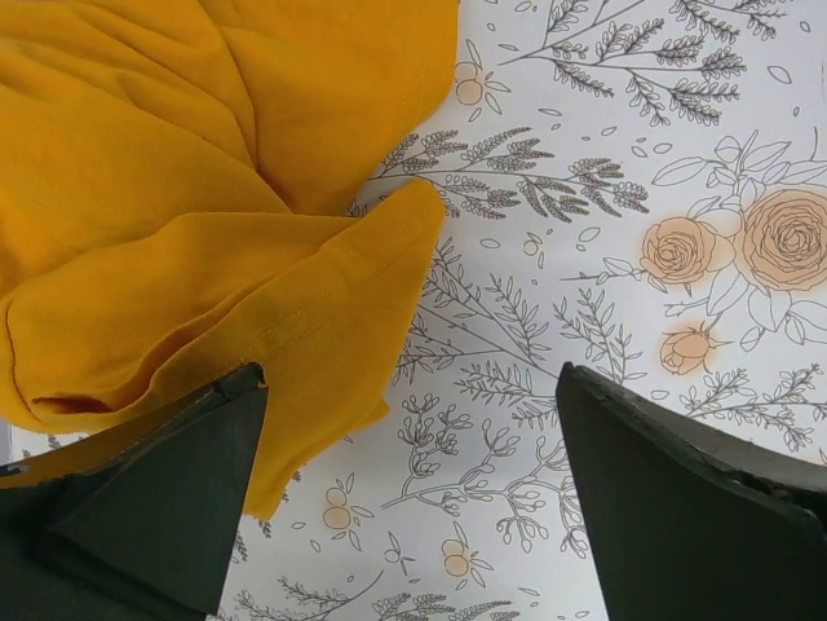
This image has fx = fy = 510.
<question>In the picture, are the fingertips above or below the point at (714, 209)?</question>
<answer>below</answer>
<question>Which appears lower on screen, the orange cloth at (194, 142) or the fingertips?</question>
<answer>the fingertips</answer>
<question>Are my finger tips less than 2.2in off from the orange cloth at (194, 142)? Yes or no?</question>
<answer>no</answer>
